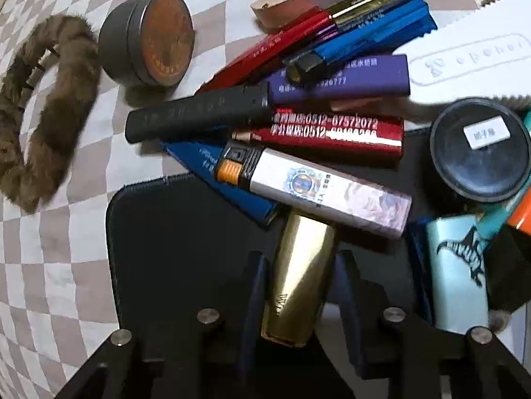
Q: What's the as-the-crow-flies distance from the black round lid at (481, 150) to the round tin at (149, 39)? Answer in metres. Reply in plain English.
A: Straight-line distance, the black round lid to the round tin: 0.157 metres.
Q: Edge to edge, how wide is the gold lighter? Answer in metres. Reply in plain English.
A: The physical width of the gold lighter comes out to 0.023 metres.
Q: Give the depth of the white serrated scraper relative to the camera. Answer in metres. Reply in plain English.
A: From the lens, the white serrated scraper is about 0.104 metres away.
